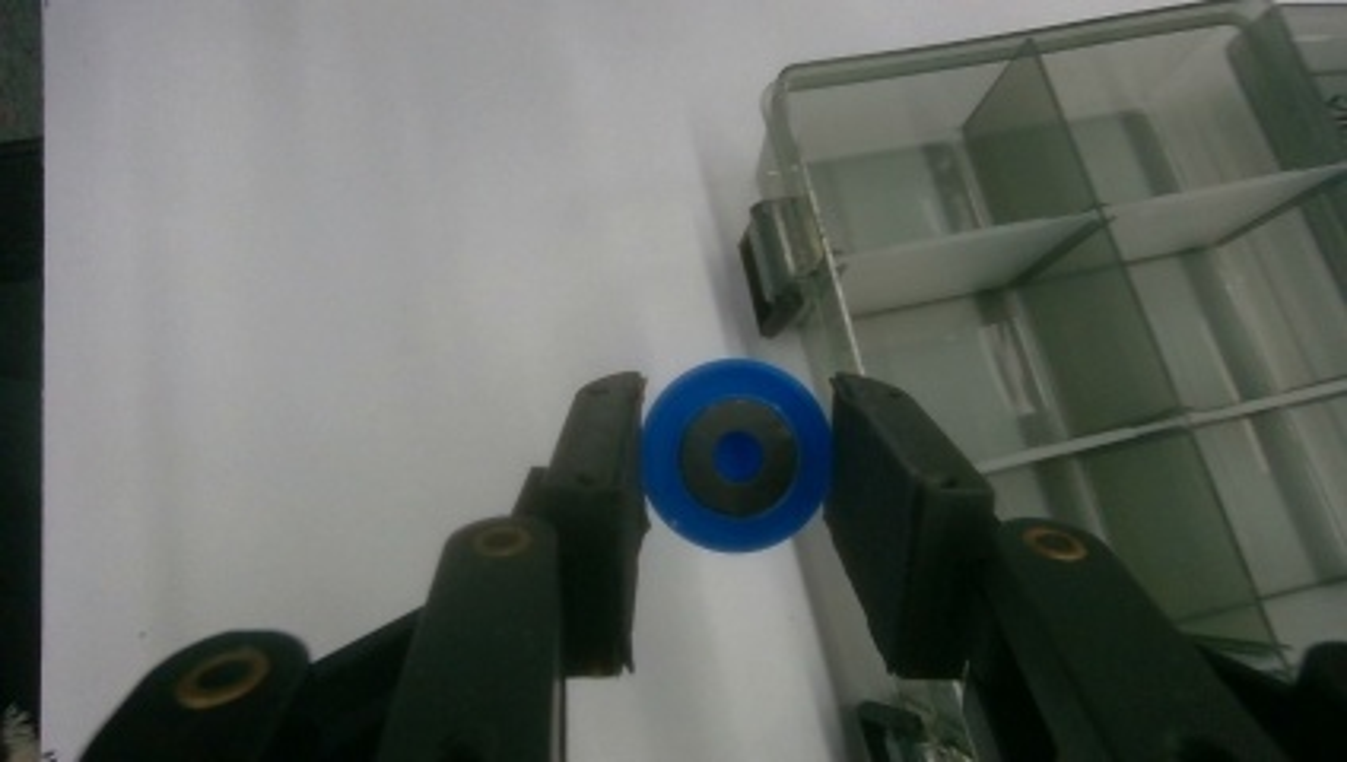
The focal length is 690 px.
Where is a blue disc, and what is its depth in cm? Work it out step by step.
Pixel: (722, 382)
Endpoints: (737, 360), (737, 550)
Apparent span = 550 - 360 = 190 px
Actual span ≈ 2.4 cm
Distance = focal length × actual span / apparent span = 690 × 2.4 / 190 = 8.7 cm
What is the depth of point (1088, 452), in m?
0.174
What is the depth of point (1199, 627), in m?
0.149
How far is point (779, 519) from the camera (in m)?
0.087
